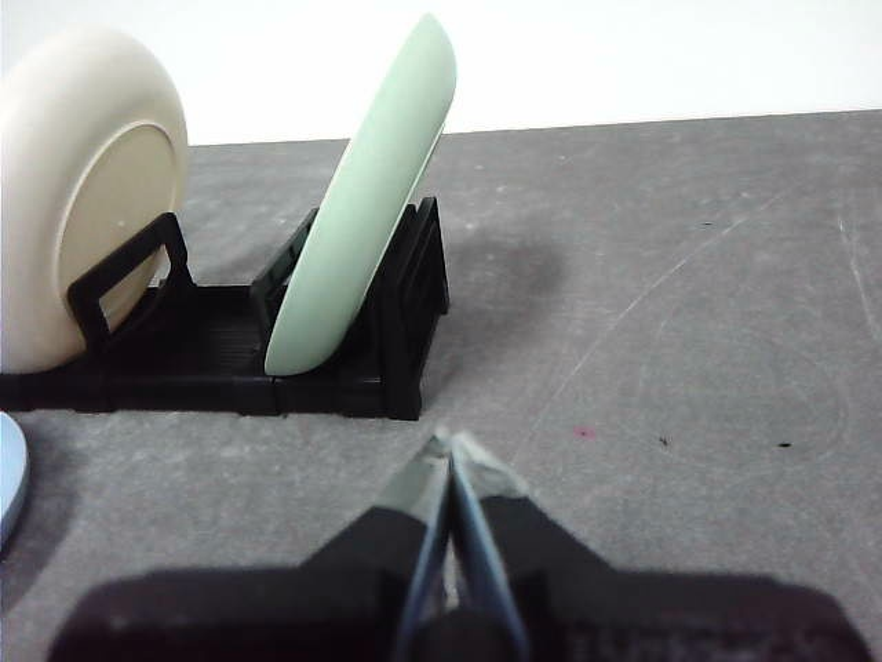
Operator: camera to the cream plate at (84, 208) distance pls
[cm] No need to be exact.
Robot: Roughly 31 cm from the viewpoint.
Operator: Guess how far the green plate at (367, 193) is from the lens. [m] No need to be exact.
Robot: Its depth is about 0.24 m.
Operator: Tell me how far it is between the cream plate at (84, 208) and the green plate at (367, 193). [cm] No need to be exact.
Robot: About 16 cm apart.
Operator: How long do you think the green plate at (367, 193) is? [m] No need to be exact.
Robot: Maybe 0.17 m.
